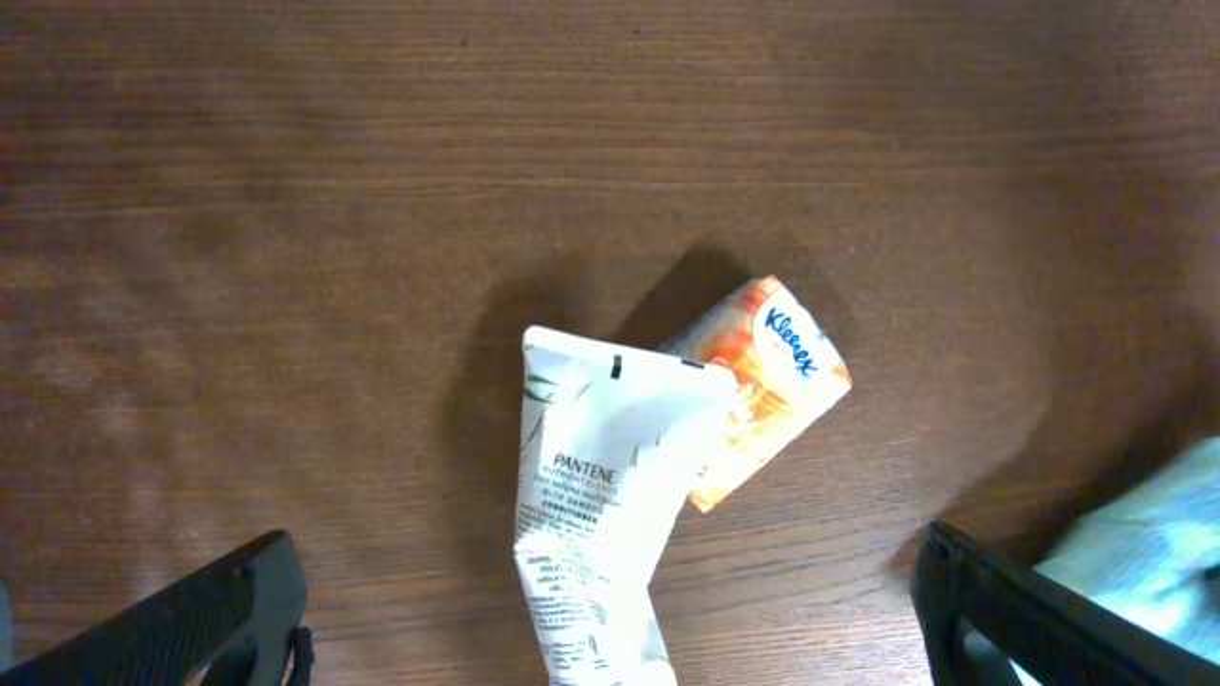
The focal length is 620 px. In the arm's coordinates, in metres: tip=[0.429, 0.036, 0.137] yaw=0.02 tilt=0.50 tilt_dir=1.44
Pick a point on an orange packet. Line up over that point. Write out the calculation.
Orange packet: at (759, 336)
Where the gripper would land: (582, 462)
Error right in the picture ≈ 0.063 m
Error up in the picture ≈ 0.042 m
Picture right, in the arm's axes = (cos(yaw), sin(yaw)) = (cos(0.02), sin(0.02)) = (1.000, 0.020)
Picture up, in the arm's axes = (-sin(yaw), cos(yaw)) = (-0.020, 1.000)
Move = error right × picture right + error up × picture up = 0.063 × (1.000, 0.020) + 0.042 × (-0.020, 1.000) = (0.062, 0.043) m
Target = tip + move = (0.429, 0.036) + (0.062, 0.043) = (0.491, 0.079) m
Distance to move = √(0.062² + 0.043²) = 0.075 m
Lined up already (within 0.02 m)? 0.075 ≥ 0.02, so no
